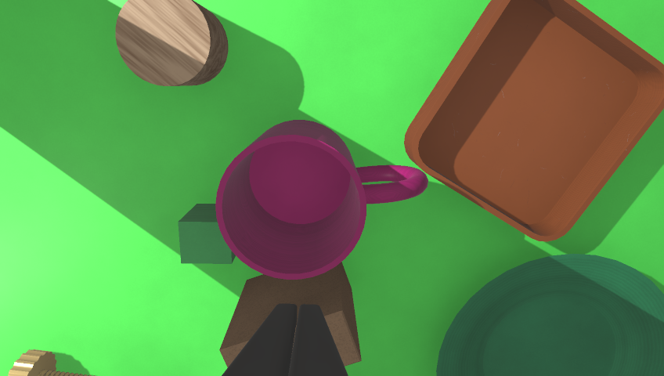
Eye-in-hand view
**Question:** I want to know how far the tray near (536, 113) is from the camera. Give it in mm.
**Answer:** 274 millimeters

**Question:** I want to know how far the mug near (302, 200) is from the camera. Give it in mm.
**Answer:** 283 millimeters

**Question:** I want to know how far the cylinder near (171, 41) is from the camera. Give it in mm.
**Answer:** 221 millimeters

**Question:** I want to know how far the box near (297, 292) is from the camera. Give it in mm.
**Answer:** 253 millimeters

**Question:** I want to know how far the block near (203, 237) is from the camera. Give it in mm.
**Answer:** 252 millimeters

**Question:** I want to know how far the surface at (328, 74) is from the camera. Give it in mm.
**Answer:** 268 millimeters

**Question:** From this vantage point, how far off is the surface at (574, 180) in mm?
**Answer:** 284 millimeters

